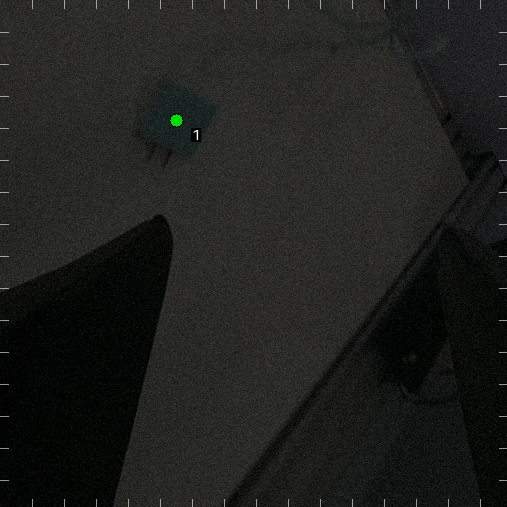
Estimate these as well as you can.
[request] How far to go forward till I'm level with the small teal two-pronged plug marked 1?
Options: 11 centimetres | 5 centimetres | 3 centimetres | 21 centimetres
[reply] 21 centimetres
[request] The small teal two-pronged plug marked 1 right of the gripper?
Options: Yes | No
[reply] No
